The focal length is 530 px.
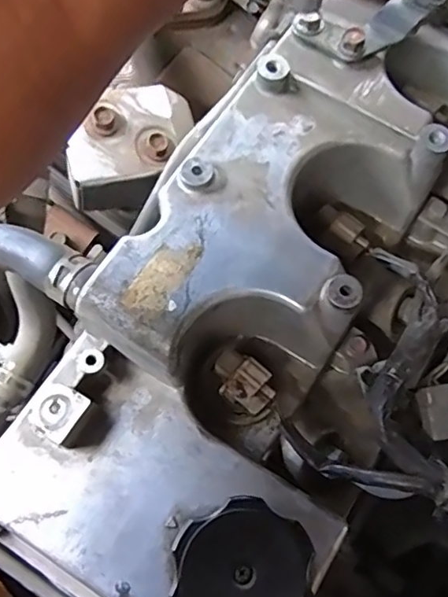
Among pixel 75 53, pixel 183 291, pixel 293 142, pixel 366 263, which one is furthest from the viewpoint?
pixel 366 263

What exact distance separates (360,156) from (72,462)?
0.760 feet

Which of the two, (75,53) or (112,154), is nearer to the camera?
(75,53)

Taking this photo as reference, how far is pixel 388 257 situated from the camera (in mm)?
301

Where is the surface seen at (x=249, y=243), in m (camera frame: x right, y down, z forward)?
(0.014, -0.028, 0.275)

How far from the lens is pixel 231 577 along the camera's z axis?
236mm

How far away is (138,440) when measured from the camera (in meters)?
0.274

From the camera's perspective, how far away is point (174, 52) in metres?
0.408

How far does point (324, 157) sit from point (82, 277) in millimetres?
148

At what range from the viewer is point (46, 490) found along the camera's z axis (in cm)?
26.6

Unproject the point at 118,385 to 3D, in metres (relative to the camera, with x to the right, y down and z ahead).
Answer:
(-0.057, 0.047, 0.286)

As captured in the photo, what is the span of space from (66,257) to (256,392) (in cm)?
11.9

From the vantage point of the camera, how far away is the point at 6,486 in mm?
267

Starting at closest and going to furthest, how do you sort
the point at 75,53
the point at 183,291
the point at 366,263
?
the point at 75,53
the point at 183,291
the point at 366,263

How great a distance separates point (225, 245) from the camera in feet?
0.900

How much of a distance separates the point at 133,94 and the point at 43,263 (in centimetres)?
12.7

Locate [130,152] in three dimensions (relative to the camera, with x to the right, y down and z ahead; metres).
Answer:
(-0.055, -0.086, 0.326)

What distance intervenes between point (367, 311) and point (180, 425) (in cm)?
13.7

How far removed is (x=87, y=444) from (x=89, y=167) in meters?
0.159

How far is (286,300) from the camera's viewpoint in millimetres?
263

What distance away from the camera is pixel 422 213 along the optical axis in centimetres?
34.1

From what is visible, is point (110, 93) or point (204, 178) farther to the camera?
point (110, 93)
